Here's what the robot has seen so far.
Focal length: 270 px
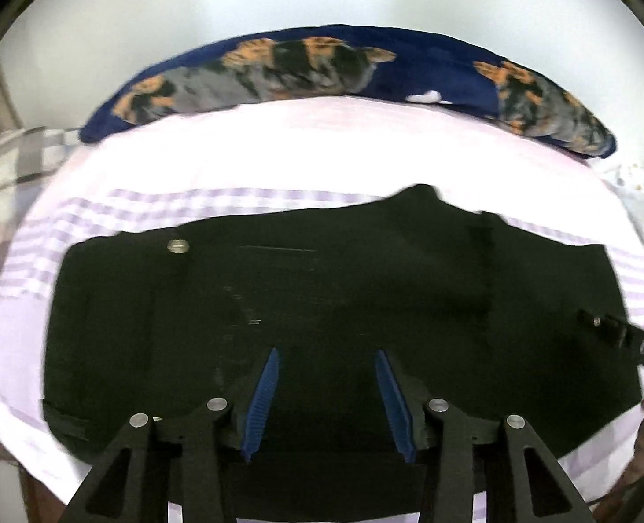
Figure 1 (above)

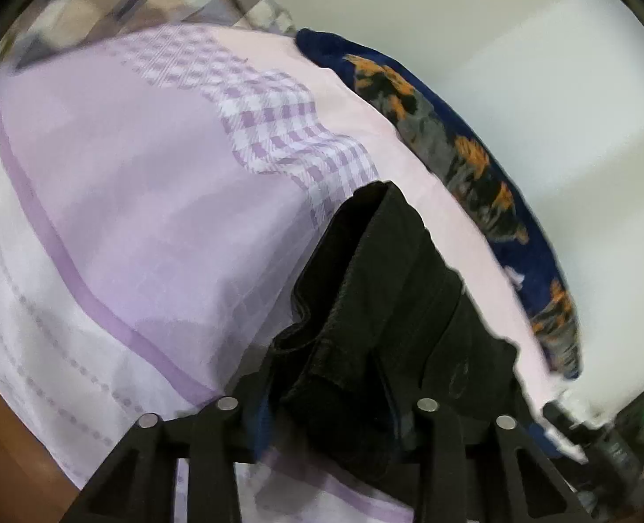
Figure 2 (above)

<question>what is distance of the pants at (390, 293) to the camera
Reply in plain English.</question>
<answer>Approximately 14.0 cm.</answer>
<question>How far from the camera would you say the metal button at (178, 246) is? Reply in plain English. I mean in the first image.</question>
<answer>That's 18.1 cm.</answer>
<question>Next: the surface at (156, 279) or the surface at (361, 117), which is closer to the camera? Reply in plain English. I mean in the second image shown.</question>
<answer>Looks like the surface at (156, 279).</answer>
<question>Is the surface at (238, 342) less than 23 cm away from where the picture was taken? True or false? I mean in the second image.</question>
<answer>True.</answer>
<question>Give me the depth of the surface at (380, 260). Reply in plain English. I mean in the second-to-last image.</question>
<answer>It's 18.3 cm away.</answer>
